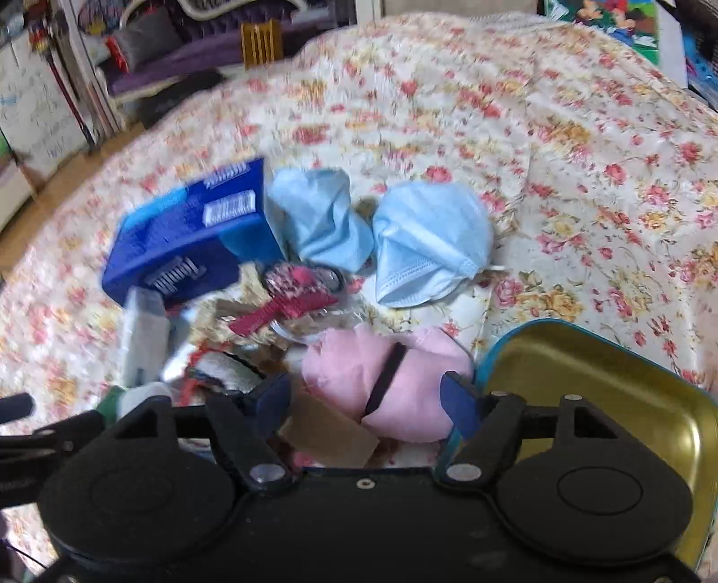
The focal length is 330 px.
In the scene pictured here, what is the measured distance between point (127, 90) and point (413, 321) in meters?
2.105

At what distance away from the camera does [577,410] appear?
0.076 metres

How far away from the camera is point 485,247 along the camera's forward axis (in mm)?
193

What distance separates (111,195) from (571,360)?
586 mm

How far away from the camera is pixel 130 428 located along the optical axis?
0.212 ft

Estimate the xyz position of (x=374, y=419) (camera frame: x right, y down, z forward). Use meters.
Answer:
(0.002, 0.058, 0.150)

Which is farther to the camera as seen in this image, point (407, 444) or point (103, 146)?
point (103, 146)

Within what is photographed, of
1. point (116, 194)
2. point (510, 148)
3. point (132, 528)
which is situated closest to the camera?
point (132, 528)

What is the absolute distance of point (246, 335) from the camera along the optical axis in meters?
0.188

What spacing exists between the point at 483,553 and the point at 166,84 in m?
1.852

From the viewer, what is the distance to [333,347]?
162mm

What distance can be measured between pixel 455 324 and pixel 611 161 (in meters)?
0.285

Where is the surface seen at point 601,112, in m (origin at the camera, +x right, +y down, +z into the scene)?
(0.285, -0.225, 0.290)

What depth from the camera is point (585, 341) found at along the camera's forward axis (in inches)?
6.31

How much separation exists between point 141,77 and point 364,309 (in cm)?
192.2

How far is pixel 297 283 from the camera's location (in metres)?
0.203

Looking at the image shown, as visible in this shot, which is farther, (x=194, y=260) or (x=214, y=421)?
(x=194, y=260)

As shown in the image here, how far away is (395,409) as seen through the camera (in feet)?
0.492

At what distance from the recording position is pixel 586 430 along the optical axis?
72mm

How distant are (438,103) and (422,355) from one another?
34.0 centimetres

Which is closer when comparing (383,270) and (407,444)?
(407,444)

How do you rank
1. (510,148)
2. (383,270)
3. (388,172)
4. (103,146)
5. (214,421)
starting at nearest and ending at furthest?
1. (214,421)
2. (383,270)
3. (388,172)
4. (510,148)
5. (103,146)

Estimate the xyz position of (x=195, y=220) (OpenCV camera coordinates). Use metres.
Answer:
(-0.126, -0.055, 0.215)
